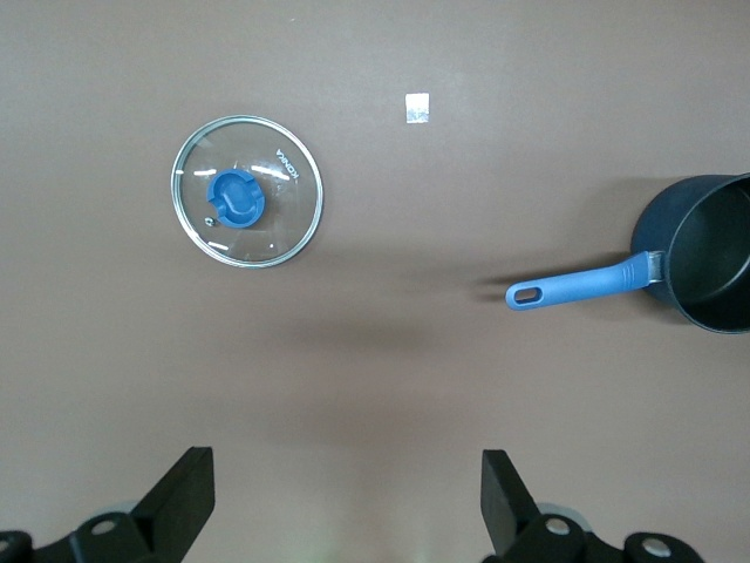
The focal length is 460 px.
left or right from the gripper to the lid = left
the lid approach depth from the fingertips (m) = 0.32
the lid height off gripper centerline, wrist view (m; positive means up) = 0.15
